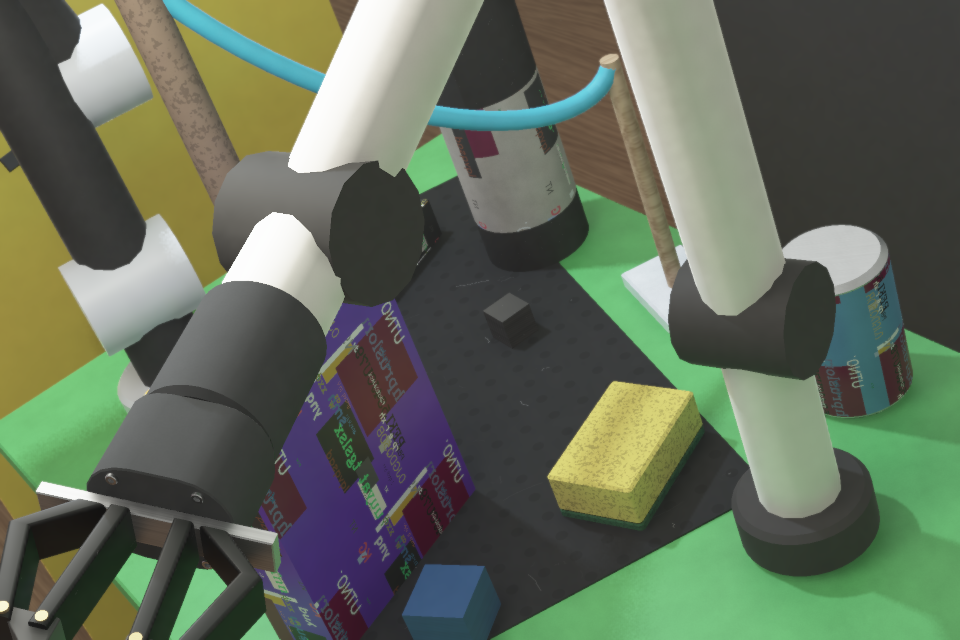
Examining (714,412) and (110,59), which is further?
(110,59)

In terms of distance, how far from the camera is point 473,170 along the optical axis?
1.284 metres

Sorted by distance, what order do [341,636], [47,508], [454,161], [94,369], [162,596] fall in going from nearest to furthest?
[162,596] → [47,508] → [341,636] → [454,161] → [94,369]

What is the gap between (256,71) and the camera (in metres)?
1.644

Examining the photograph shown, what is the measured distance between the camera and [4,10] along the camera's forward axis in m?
1.159

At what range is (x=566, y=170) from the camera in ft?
4.304

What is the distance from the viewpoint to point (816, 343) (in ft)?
2.965

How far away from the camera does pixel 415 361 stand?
1066 mm

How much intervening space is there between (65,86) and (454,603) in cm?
49.1

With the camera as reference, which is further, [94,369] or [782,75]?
[782,75]

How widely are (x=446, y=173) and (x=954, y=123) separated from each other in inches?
18.03

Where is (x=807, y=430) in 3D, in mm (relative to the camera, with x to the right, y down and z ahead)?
(188, 63, 938)

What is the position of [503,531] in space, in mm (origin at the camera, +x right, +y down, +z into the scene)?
(16, 142, 1094)

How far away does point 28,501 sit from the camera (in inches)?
65.32

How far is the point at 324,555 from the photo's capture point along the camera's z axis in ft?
3.335

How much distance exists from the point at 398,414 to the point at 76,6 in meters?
0.661

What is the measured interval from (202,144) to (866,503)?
18.32 inches
